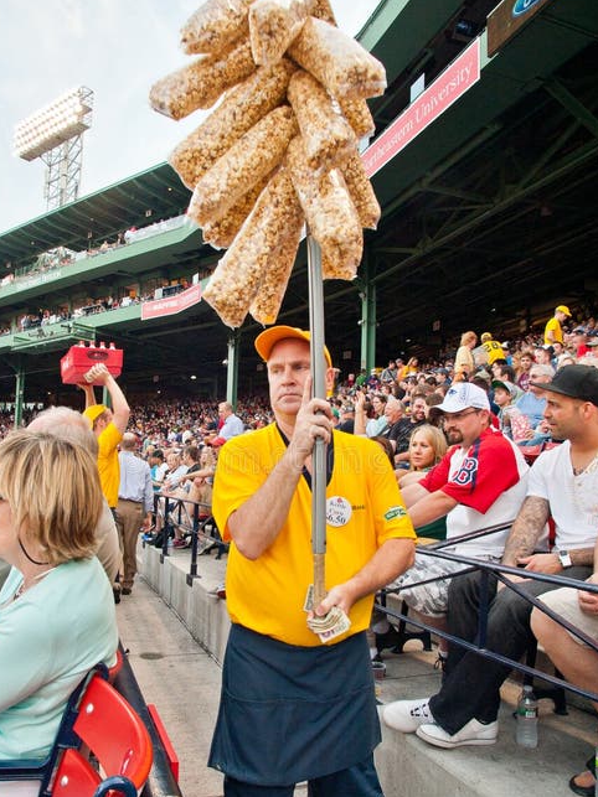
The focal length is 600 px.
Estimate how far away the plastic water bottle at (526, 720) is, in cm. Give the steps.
Opposite edges: (525, 684), (529, 749)
Real span ≈ 25.8 cm
Span in pixels = √((529 - 525)² + (749 - 684)²) = 65 px
Depth = focal length × real span / span in pixels = 600 × 25.8 / 65 = 238.2 cm
